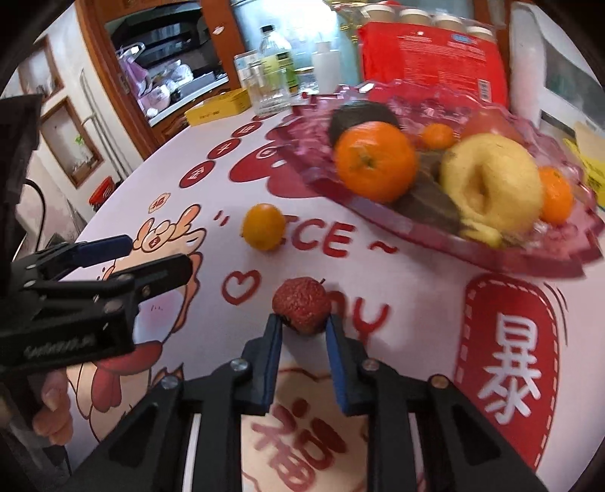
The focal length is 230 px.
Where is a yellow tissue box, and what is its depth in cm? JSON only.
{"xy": [227, 105], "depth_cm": 41.9}
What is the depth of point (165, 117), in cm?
97.8
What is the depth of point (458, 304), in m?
0.118
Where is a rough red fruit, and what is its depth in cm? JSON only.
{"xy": [301, 301], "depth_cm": 11.6}
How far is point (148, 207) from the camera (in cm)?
27.1
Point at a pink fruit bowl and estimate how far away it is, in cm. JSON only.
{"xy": [419, 105], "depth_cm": 20.1}
